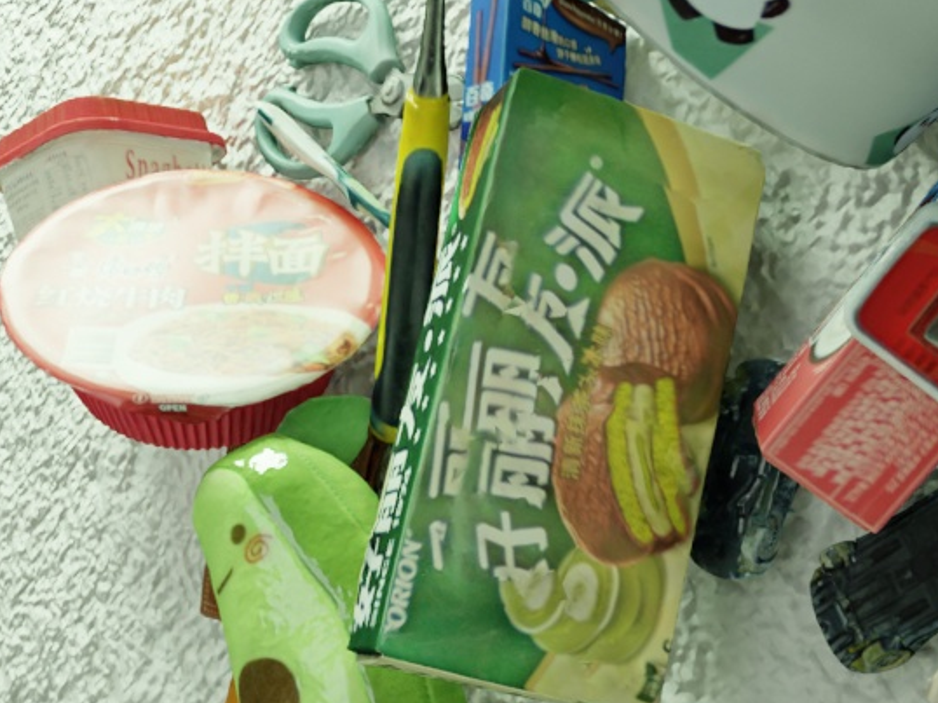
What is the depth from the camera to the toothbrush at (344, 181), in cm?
84.3
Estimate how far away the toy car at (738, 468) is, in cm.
64.7
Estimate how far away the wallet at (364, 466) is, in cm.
82.8
